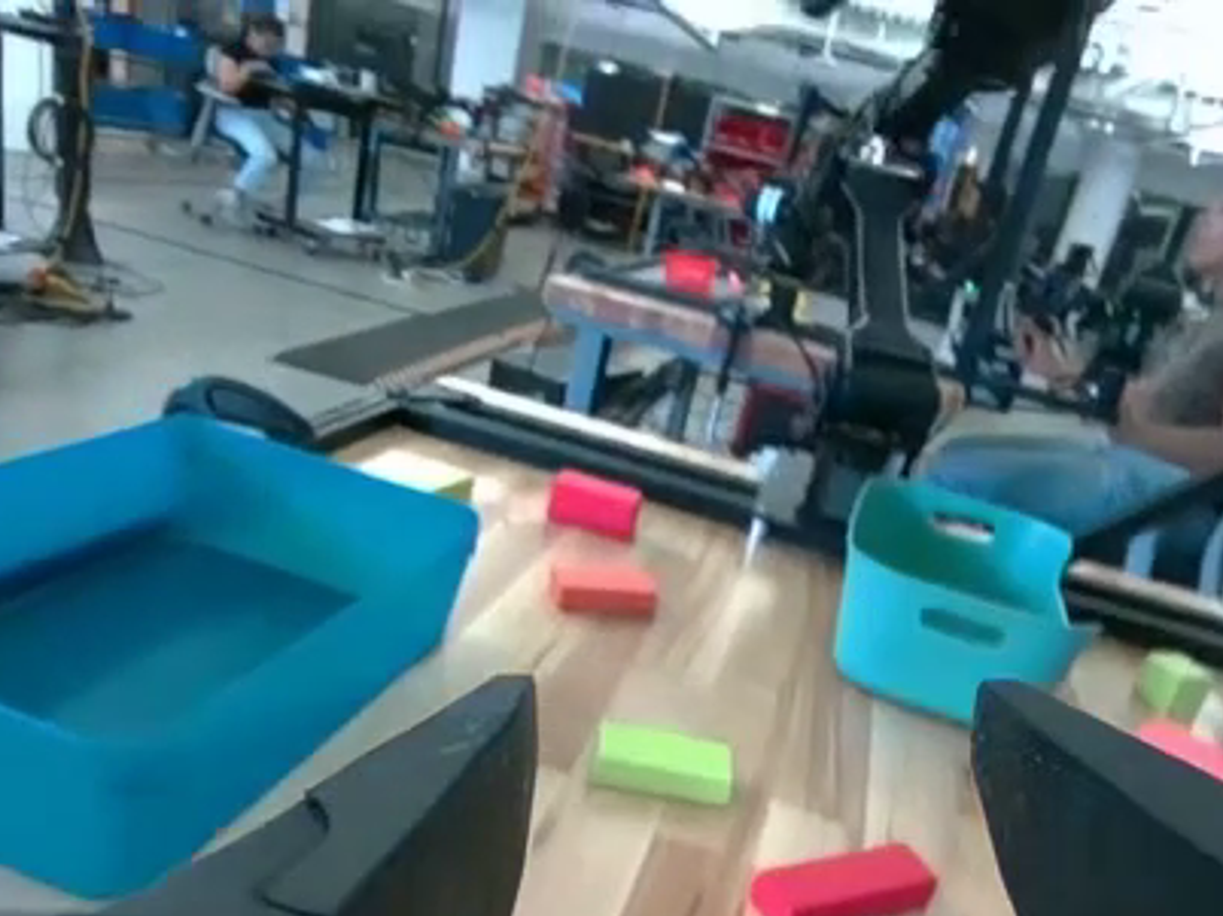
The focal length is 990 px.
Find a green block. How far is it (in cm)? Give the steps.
Position in the image: (655, 762)
Edge pixels: (599, 752), (731, 775)
Size in the image = √((731 − 599)² + (775 − 752)²) = 134 px
Actual size ≈ 5.9 cm
Depth = focal length × actual size ÷ size in the image = 990 × 5.9 ÷ 134 = 43.6 cm
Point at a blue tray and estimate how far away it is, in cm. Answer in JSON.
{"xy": [41, 649], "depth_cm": 41.9}
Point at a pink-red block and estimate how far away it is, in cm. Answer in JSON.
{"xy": [816, 896], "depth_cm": 37.3}
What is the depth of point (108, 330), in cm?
373.1
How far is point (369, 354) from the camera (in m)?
3.856
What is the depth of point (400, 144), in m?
4.835
